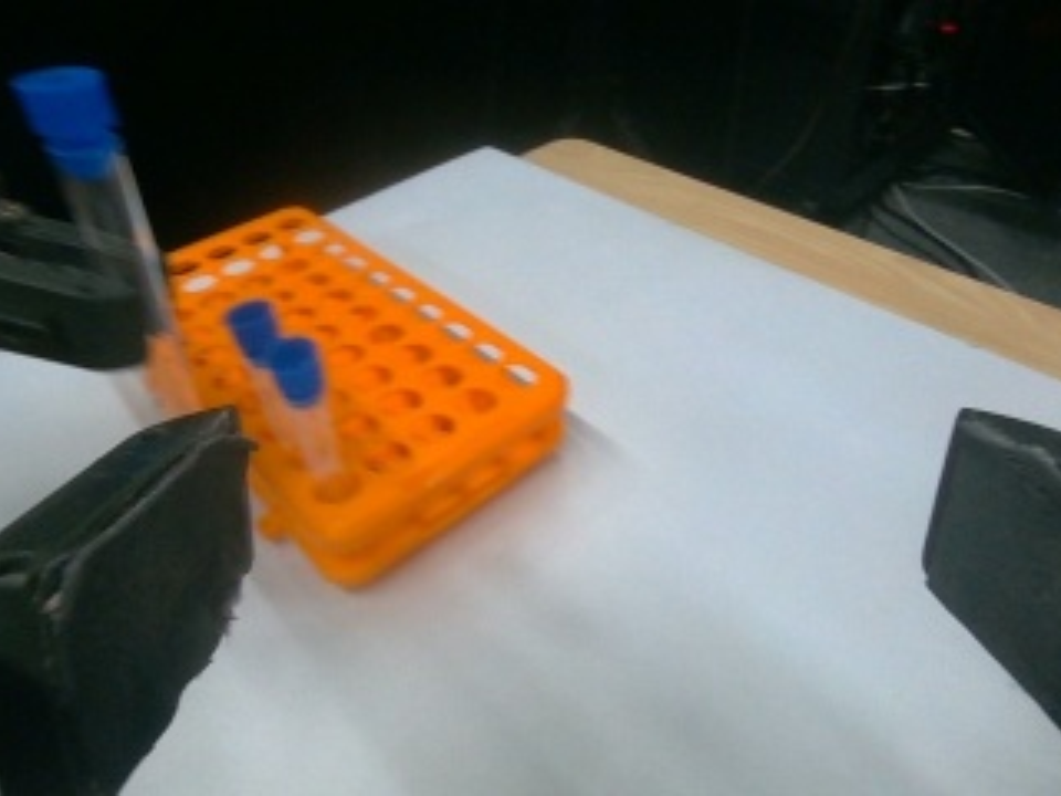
Question: Moving the blue cap at pixel <61, 91> toward the orange rack at pixel <449, 399>: is that a move to the left or to the right in this view?
Answer: right

Question: Moving the blue cap at pixel <61, 91> toward the orange rack at pixel <449, 399>: up or down, as seen in the picture?
Answer: down

Question: does moving the blue cap at pixel <61, 91> to the orange rack at pixel <449, 399> mean bringing it closer to the camera or farther from the camera?
Answer: farther

Question: Would a finger opening of 1.5 inches be too small for the blue cap at pixel <61, 91>? Answer yes or no.
Answer: No

